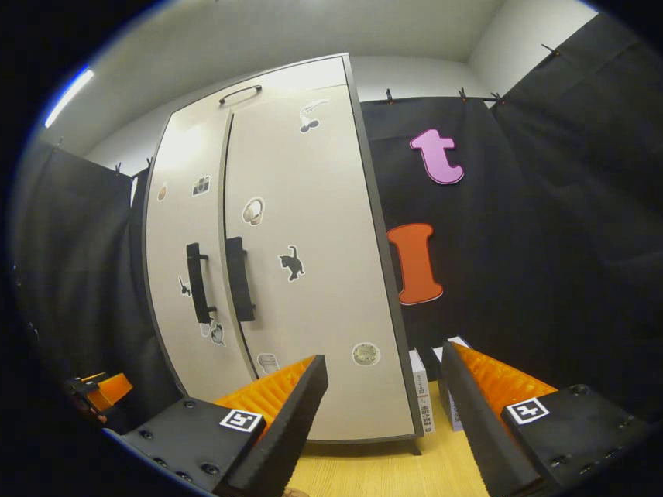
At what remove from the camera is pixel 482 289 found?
757mm

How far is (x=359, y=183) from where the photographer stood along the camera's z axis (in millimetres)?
399

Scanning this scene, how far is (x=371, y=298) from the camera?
1.216ft

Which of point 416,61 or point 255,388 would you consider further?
point 416,61

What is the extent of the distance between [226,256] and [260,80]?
52.7cm

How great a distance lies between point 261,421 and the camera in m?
0.070

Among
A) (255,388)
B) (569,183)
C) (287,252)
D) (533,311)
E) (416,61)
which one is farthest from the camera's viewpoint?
(416,61)

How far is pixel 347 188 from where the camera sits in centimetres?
40.2

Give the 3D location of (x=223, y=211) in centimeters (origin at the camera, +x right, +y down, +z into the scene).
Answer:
(-21.6, -8.0, 45.4)

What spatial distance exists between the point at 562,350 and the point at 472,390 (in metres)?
0.997

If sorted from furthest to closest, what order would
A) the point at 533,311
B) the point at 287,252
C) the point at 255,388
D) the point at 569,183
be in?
1. the point at 533,311
2. the point at 569,183
3. the point at 287,252
4. the point at 255,388

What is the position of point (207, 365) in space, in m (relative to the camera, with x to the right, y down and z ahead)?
(-0.273, 0.272, 0.421)

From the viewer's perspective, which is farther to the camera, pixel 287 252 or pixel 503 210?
pixel 503 210

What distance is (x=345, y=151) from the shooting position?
413 mm

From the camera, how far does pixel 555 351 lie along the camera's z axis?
586 mm

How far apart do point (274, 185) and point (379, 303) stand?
293 millimetres

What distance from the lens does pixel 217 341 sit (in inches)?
16.52

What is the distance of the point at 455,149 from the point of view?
850 millimetres

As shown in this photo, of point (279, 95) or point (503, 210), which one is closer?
point (279, 95)

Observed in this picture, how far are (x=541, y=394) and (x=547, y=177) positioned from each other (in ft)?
3.338

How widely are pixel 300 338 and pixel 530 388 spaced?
0.365 m

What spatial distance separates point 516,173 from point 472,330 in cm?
73.9

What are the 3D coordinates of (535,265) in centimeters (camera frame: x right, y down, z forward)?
(75.0, 7.7, 69.1)
